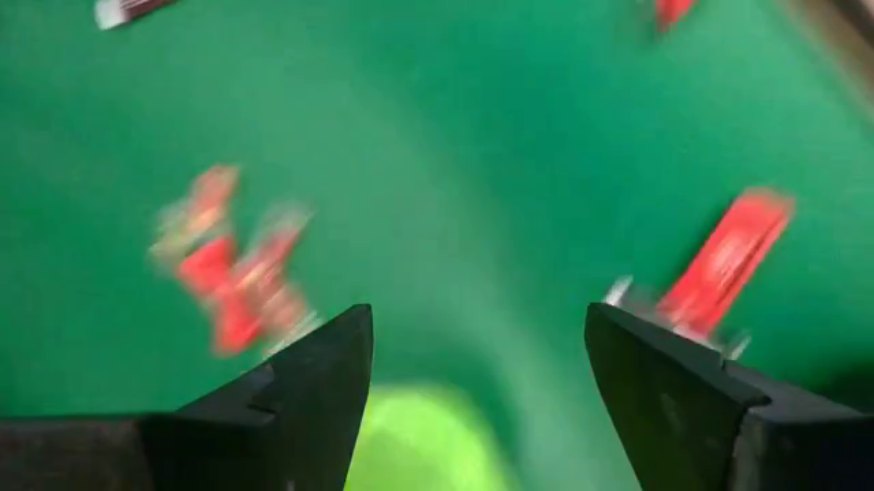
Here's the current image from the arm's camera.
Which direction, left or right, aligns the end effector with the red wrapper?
right
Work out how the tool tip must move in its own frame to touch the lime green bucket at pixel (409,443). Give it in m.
0.037 left, 0.190 down, 0.153 forward
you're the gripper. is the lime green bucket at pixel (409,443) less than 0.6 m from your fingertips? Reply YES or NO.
YES.
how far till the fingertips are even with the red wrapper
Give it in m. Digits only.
0.165
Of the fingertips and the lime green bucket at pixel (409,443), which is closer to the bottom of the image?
The lime green bucket at pixel (409,443).
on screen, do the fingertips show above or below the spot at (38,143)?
Below.
